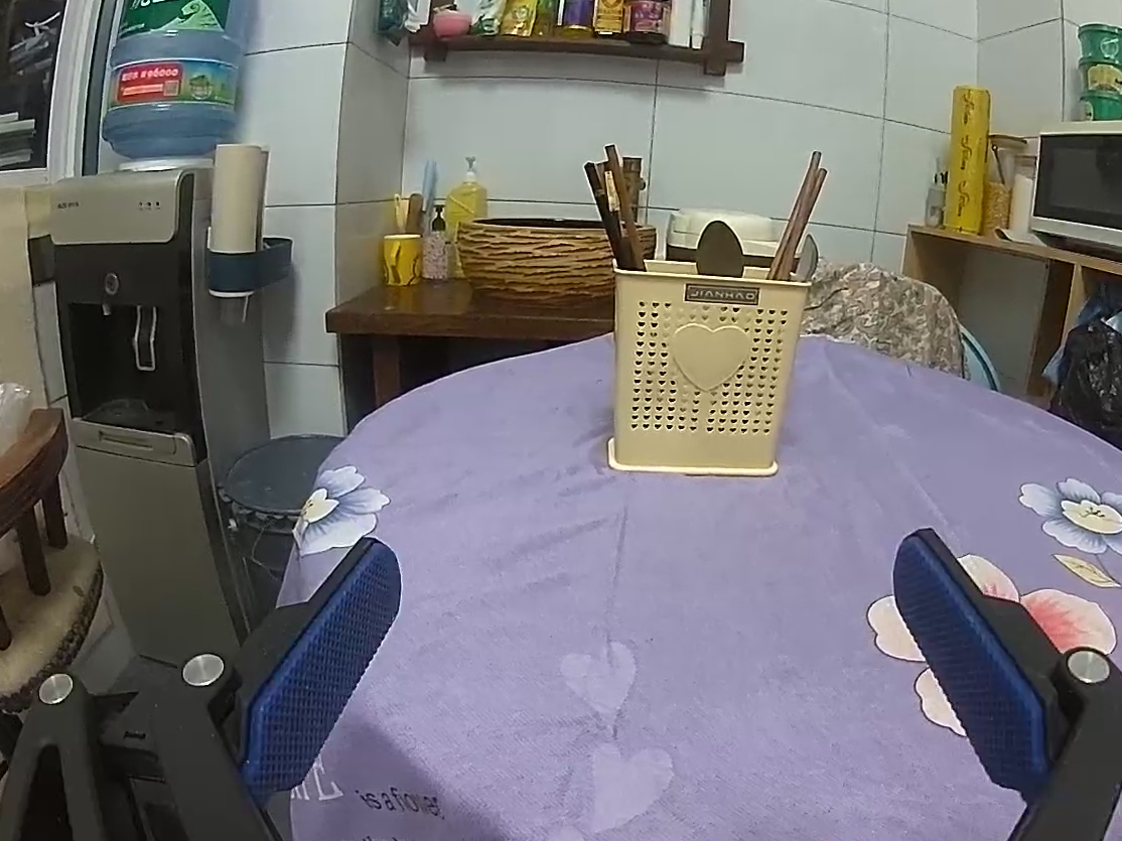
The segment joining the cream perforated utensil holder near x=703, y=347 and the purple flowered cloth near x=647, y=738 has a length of 0.276 metres.
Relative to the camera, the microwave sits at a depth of 0.869 metres.
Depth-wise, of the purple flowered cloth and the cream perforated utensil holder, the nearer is the purple flowered cloth.
